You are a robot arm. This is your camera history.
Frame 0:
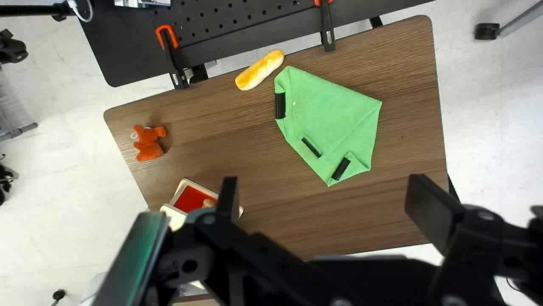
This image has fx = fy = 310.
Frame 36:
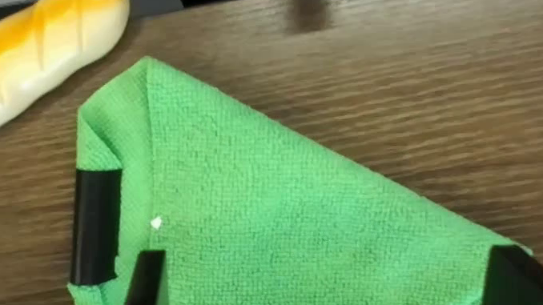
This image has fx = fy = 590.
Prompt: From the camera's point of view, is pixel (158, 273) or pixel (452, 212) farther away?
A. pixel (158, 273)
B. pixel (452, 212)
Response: B.

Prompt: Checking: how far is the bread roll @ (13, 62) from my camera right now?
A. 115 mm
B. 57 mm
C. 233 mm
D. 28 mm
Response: C.

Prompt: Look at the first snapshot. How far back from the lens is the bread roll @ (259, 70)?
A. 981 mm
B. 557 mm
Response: B.

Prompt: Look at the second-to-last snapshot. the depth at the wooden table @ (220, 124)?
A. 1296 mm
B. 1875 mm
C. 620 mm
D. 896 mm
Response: C.

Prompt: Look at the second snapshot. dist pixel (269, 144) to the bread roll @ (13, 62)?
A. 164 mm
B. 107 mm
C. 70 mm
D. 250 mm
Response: B.

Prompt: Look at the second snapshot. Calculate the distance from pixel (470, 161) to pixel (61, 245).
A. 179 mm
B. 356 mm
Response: A.

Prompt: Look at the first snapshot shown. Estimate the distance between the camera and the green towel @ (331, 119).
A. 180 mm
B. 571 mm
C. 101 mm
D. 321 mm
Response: B.

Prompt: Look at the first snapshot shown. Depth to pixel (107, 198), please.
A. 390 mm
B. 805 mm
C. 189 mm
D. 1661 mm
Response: D.

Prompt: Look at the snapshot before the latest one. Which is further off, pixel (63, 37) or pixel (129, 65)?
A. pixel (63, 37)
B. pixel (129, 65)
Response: A.

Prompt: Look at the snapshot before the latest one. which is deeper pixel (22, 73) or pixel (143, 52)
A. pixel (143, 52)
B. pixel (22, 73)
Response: B.

